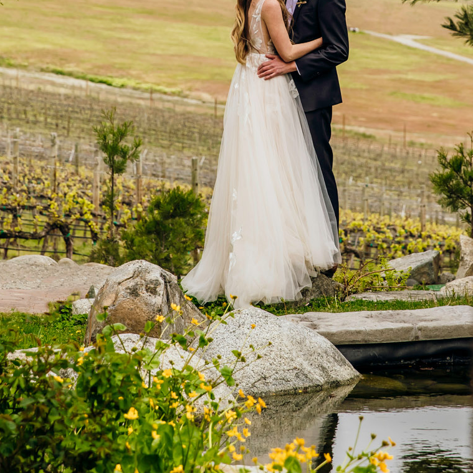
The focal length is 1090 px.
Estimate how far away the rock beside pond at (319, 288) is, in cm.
853.1
